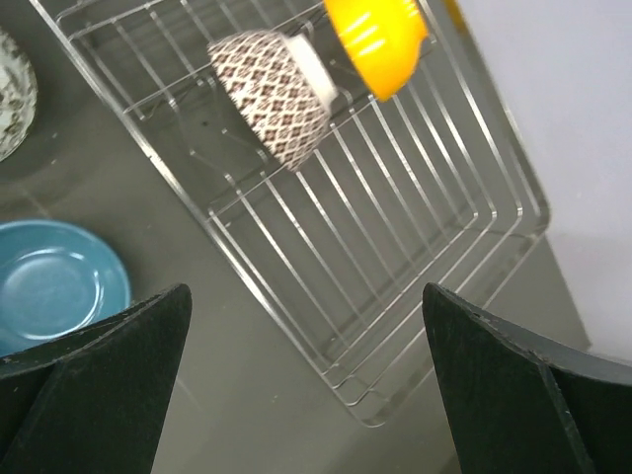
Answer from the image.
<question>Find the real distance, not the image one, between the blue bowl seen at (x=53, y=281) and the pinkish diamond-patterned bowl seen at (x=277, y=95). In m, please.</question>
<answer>approx 0.225 metres</answer>
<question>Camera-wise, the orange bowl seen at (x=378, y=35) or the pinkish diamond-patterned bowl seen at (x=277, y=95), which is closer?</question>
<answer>The closer one is the pinkish diamond-patterned bowl.</answer>
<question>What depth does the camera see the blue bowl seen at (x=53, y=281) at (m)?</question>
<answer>Maybe 0.300 metres.</answer>
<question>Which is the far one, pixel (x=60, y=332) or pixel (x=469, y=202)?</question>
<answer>It's pixel (x=469, y=202).</answer>
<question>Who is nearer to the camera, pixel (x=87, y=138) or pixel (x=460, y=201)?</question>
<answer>Pixel (x=87, y=138) is closer.</answer>
